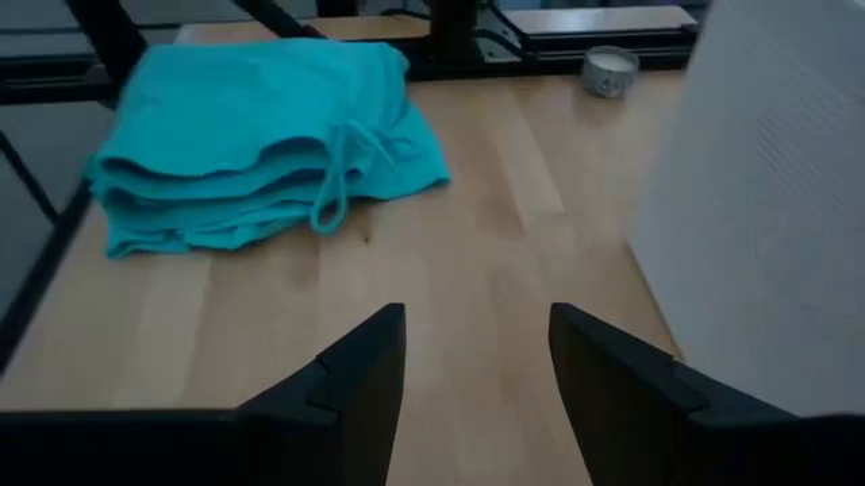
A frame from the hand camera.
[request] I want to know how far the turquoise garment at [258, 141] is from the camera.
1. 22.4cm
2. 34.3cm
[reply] 2
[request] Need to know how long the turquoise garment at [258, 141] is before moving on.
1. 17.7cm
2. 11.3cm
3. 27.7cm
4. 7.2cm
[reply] 3
